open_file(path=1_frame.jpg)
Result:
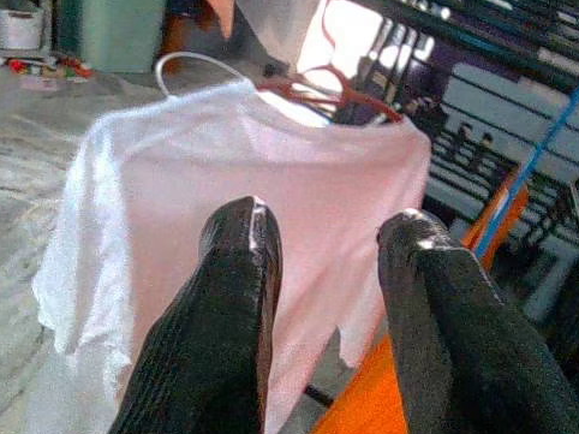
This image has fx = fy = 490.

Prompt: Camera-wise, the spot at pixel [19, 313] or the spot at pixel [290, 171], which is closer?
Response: spot at pixel [290, 171]

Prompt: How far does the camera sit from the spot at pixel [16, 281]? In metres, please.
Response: 1.104

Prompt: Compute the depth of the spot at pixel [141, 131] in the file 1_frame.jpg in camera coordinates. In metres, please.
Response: 0.373

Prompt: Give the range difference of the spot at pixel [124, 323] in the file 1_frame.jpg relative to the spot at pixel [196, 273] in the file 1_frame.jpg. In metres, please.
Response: 0.339

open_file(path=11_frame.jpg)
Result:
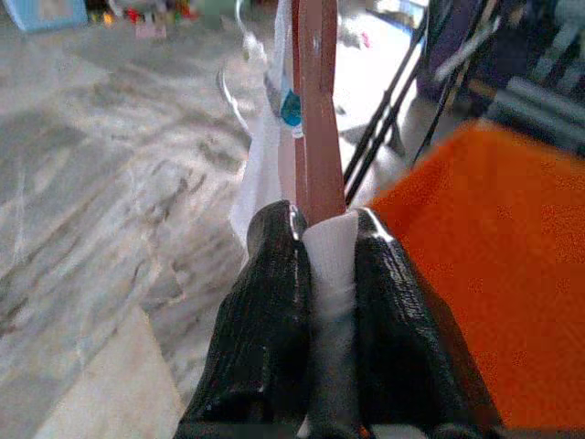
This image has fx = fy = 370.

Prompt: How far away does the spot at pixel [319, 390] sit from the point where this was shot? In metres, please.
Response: 0.065

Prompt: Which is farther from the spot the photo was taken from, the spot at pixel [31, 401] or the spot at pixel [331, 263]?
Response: spot at pixel [31, 401]

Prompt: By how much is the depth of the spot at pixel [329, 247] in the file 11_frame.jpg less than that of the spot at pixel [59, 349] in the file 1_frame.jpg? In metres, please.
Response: 0.350

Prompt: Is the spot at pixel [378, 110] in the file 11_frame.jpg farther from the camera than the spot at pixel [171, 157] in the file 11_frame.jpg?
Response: No.

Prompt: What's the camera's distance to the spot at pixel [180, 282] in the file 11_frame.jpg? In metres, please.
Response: 0.927

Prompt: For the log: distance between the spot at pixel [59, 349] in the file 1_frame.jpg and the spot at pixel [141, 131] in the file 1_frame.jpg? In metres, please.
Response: 0.206

